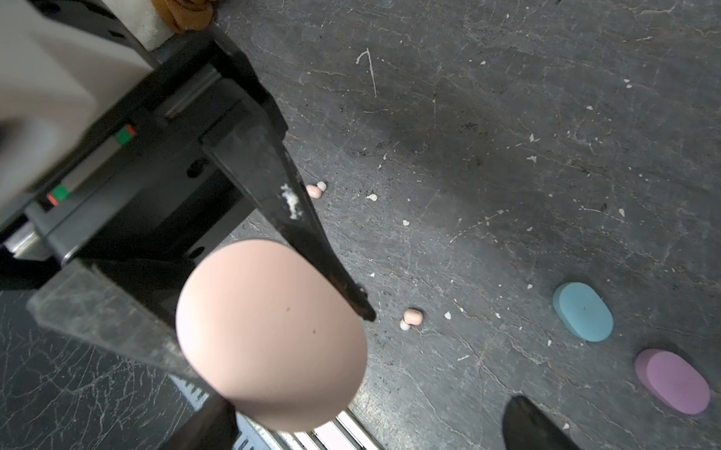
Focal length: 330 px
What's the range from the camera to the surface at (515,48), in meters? Roughly 0.412 m
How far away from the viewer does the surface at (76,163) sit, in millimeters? Roughly 100 mm
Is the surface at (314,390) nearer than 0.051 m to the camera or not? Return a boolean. False
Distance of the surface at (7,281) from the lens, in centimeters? Roughly 10.5 cm
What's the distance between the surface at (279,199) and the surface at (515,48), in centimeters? Roughly 43.2 cm
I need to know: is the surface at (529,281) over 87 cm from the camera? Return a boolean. False
